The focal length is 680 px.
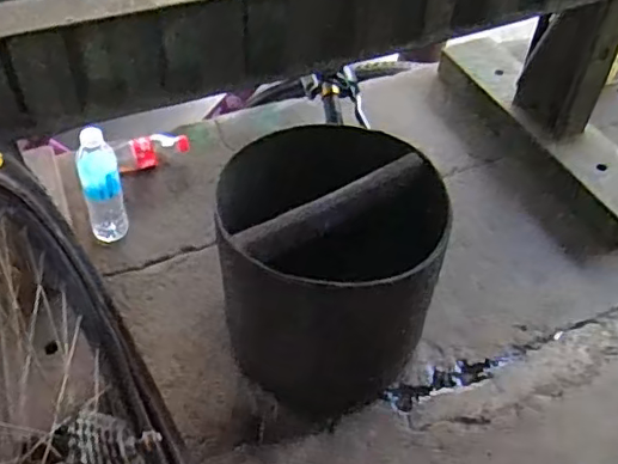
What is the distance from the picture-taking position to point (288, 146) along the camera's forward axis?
3.048 feet

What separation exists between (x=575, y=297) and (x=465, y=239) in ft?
0.66

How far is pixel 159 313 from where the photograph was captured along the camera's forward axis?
3.550 feet

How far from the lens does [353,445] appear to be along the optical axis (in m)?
0.95

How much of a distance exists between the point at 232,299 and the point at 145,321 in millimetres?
168

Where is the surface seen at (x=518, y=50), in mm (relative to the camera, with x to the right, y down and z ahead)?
(458, -397, 1496)

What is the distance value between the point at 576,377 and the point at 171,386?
0.60 m

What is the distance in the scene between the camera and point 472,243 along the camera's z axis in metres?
1.19

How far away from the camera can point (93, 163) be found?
3.517 feet

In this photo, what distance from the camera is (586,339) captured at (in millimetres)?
1072

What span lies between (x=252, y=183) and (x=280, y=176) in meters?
0.04

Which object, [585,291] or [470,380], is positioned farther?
[585,291]

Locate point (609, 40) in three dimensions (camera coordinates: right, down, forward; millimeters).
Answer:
(506, -324, 1157)

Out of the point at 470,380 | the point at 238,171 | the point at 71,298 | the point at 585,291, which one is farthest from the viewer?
the point at 585,291

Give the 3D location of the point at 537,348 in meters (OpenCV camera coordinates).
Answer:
(0.353, 0.180, 1.062)

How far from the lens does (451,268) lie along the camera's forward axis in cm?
116.7

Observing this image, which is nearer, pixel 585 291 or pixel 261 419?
pixel 261 419

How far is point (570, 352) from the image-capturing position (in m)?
1.06

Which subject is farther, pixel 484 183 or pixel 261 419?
pixel 484 183

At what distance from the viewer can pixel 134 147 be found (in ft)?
4.16

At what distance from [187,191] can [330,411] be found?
0.51 meters

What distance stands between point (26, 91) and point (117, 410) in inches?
16.22

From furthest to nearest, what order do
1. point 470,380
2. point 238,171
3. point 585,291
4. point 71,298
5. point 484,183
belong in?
point 484,183 > point 585,291 > point 470,380 > point 238,171 > point 71,298
